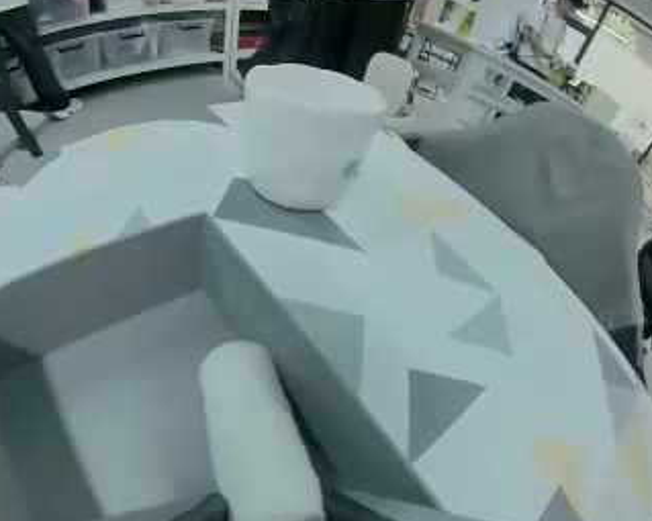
**camera to the open grey box at pixel (92, 360) distance pls**
4.9 inches from the camera.

**I'd like to know the distance between the point at (442, 160) and the open grey box at pixel (92, 360).**
They're about 24.9 inches apart.

**Estimate the camera's range to the point at (518, 144).**
Around 23.2 inches.

**Tell me the distance from the viewpoint to the point at (442, 160).**
It's about 23.5 inches away.

**What's the range from the camera to the point at (52, 470)?**
It's about 3.2 inches away.

**How far is it from the point at (430, 152) over to the point at (518, 144)?**
7.5 inches or so.

**the depth at the point at (182, 68)?**
Depth: 100.7 inches.

**camera to the point at (430, 152) distance pls**
22.9 inches from the camera.

